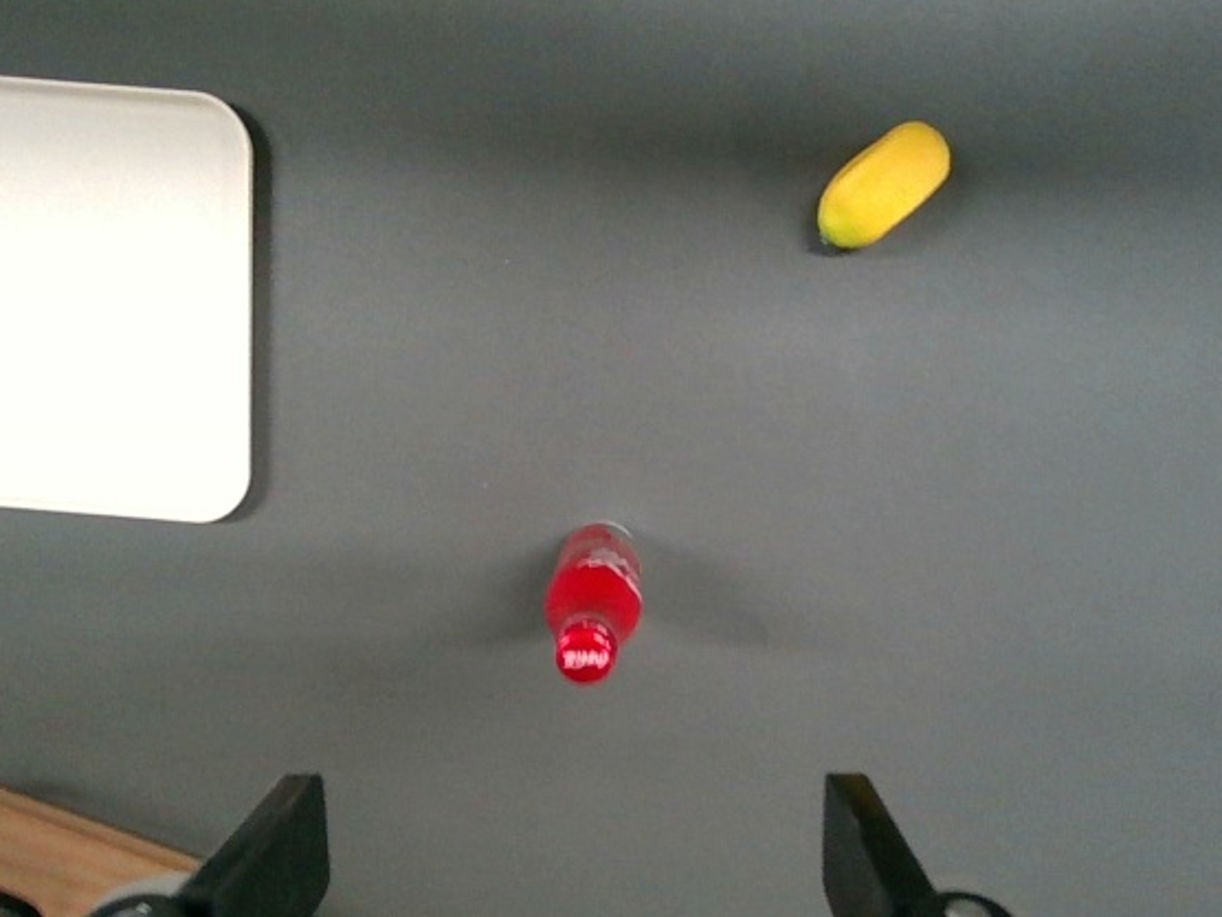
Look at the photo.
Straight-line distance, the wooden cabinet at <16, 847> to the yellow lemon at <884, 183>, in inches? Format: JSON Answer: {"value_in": 27.0}
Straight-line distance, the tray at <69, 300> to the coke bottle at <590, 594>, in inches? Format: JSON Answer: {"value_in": 15.6}
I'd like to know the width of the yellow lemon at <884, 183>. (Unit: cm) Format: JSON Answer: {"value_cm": 4.7}
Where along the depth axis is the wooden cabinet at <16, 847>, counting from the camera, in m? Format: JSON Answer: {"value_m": 0.549}
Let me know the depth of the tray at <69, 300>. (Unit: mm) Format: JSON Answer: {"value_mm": 538}
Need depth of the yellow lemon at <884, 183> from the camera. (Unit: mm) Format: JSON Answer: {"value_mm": 480}
